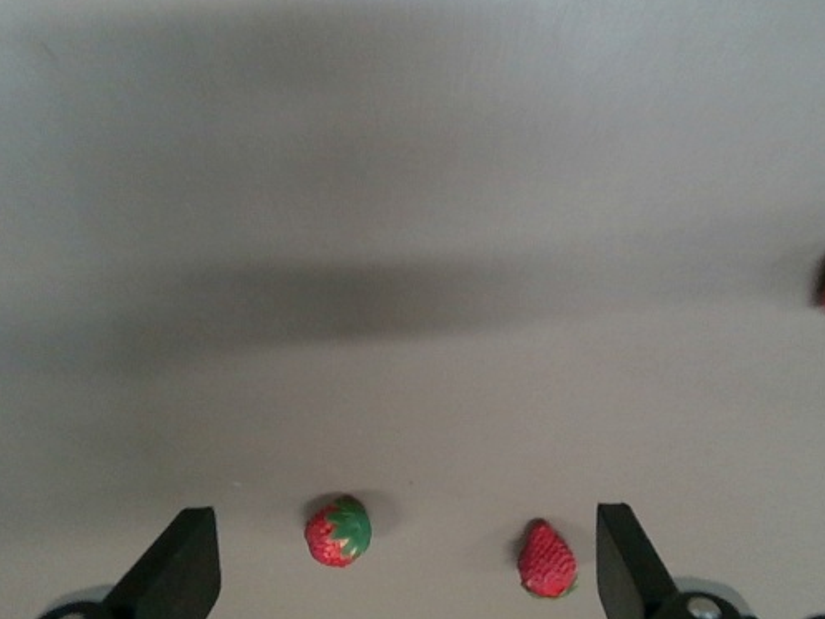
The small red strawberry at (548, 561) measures 2.8 centimetres across.
